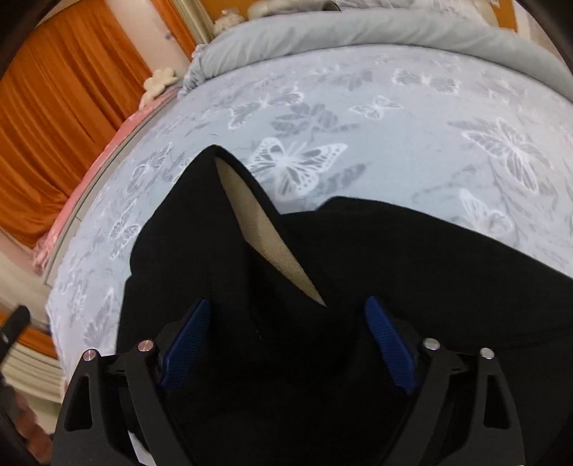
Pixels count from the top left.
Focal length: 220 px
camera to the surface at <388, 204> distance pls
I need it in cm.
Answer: approx. 13.6 cm
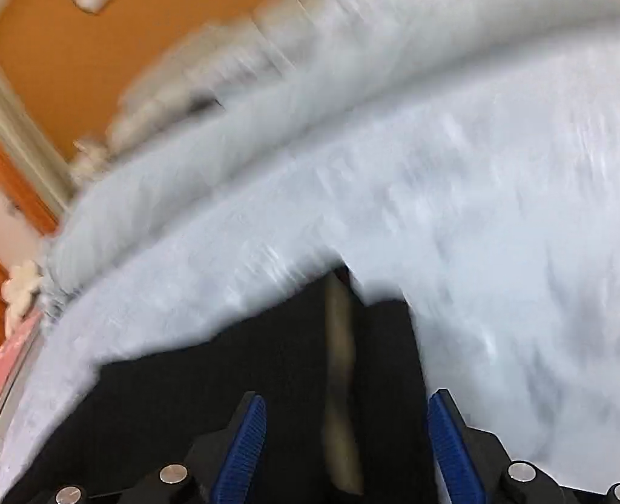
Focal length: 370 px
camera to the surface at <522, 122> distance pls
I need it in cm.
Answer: approx. 34.2 cm
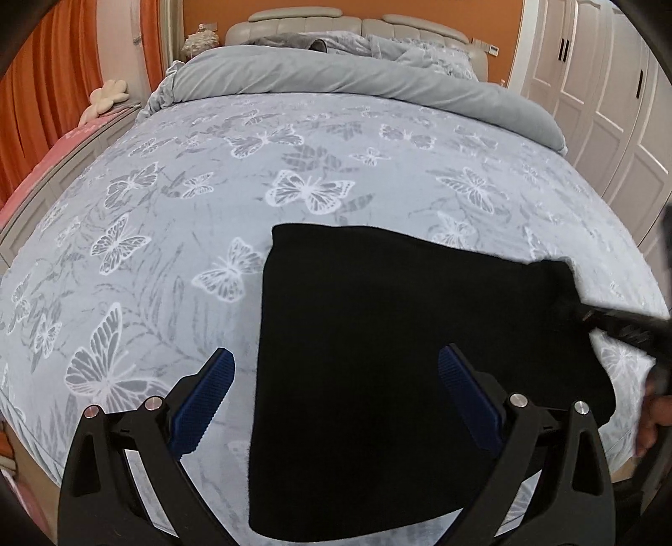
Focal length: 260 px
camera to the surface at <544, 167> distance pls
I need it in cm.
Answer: approx. 52.3 cm
